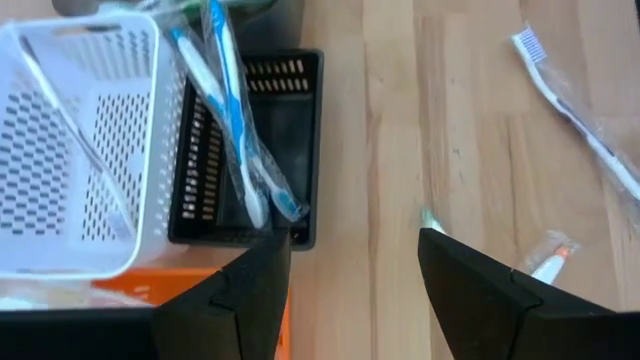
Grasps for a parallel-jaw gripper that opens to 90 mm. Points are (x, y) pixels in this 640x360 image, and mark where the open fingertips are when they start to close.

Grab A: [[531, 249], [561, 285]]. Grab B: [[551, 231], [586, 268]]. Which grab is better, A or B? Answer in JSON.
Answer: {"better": "A", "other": "slips"}

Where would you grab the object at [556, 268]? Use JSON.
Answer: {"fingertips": [[533, 248], [567, 281]]}

